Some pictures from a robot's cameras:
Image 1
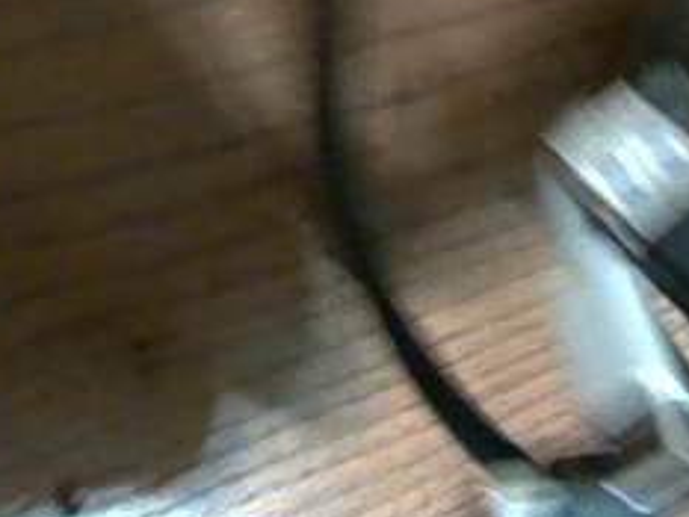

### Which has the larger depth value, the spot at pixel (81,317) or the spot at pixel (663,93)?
The spot at pixel (663,93).

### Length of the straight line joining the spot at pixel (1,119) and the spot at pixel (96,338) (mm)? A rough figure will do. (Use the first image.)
Straight line: 23 mm.

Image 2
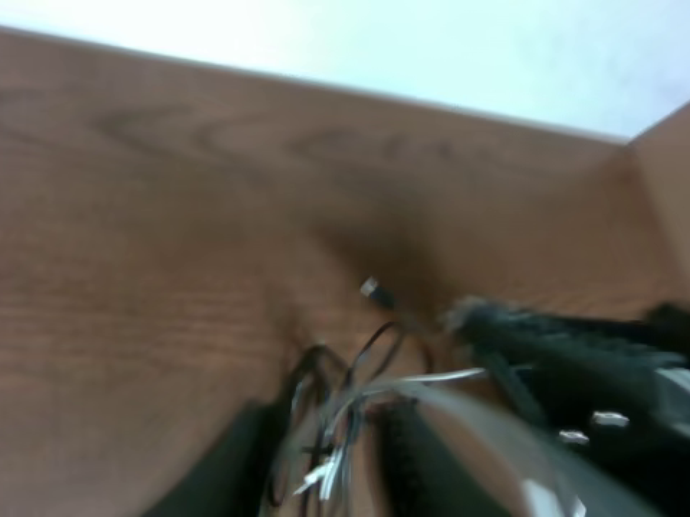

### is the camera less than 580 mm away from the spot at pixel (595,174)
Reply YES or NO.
NO

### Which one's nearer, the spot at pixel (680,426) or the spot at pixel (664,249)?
It looks like the spot at pixel (680,426) is nearer.

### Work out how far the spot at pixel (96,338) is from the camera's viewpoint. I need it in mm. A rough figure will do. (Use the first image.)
95 mm, roughly.

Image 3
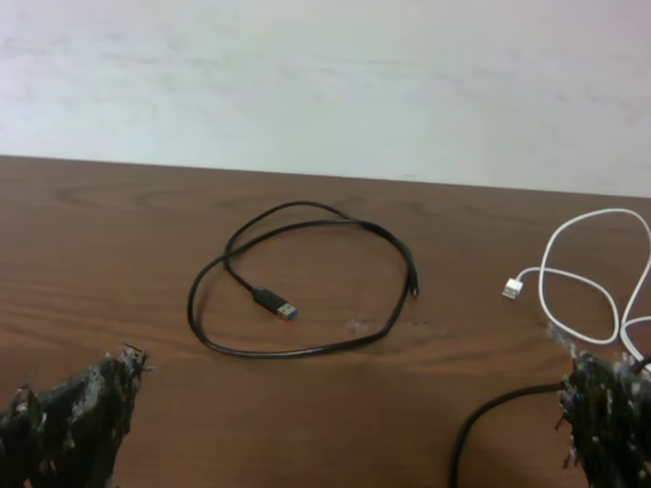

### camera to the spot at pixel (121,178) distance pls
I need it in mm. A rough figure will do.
Approximately 571 mm.

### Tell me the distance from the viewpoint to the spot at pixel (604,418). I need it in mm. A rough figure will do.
Its depth is about 76 mm.

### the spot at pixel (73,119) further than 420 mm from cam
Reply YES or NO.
YES

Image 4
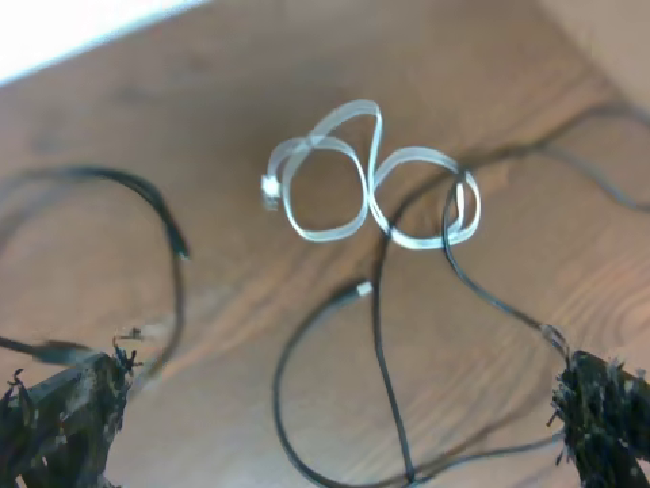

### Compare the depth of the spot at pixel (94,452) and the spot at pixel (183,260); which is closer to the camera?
The spot at pixel (94,452) is nearer.

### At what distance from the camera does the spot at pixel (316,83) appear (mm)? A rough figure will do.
457 mm, roughly.

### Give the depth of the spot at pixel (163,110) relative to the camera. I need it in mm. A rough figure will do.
It's about 440 mm away.

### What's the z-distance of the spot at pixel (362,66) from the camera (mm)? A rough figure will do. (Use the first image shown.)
Somewhere near 102 mm.

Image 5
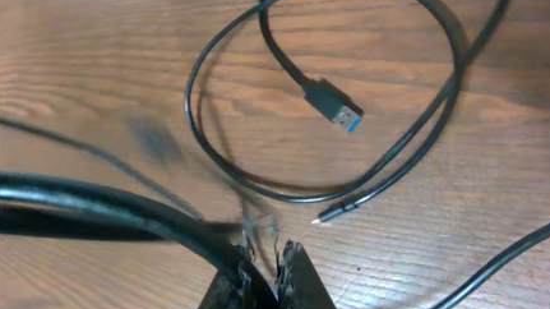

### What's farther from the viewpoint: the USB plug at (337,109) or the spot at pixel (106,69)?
I'd go with the spot at pixel (106,69).

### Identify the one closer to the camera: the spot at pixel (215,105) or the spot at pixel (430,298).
The spot at pixel (430,298) is nearer the lens.

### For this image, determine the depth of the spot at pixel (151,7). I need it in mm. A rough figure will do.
The camera is 374 mm from the spot at pixel (151,7).

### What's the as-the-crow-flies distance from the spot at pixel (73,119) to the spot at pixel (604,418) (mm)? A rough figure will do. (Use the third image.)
Close to 667 mm.

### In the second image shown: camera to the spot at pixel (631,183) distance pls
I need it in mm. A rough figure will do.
Approximately 838 mm.

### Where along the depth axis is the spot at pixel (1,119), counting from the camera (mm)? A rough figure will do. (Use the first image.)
That's 85 mm.

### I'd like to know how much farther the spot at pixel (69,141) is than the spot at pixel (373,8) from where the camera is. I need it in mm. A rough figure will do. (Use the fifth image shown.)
My estimate is 153 mm.

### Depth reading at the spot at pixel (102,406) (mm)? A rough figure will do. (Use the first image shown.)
That's 98 mm.

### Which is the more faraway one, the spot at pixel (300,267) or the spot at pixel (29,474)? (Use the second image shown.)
the spot at pixel (300,267)

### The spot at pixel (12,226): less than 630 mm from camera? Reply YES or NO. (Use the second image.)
YES

